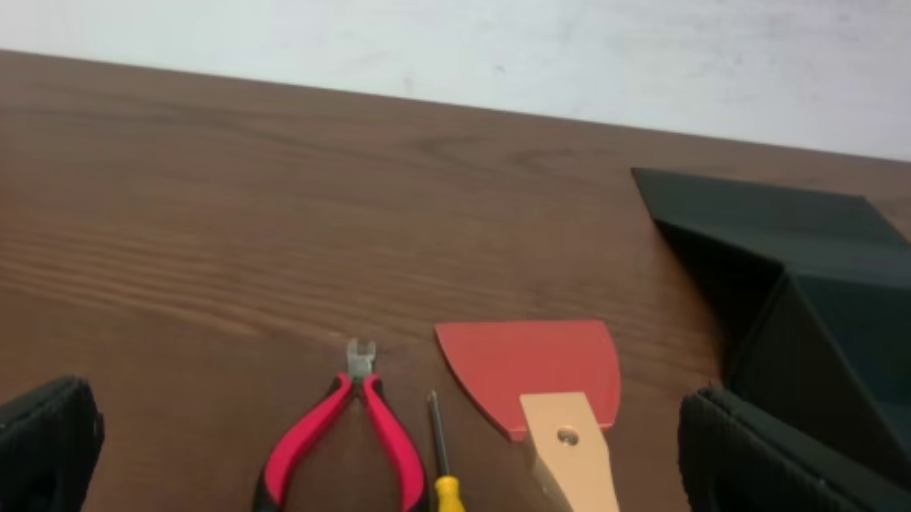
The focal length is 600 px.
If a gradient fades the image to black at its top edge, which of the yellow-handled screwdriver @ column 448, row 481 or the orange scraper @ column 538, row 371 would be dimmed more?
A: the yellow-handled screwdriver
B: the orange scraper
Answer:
B
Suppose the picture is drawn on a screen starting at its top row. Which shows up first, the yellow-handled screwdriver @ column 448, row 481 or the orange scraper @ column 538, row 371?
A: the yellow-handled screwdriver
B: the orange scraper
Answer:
B
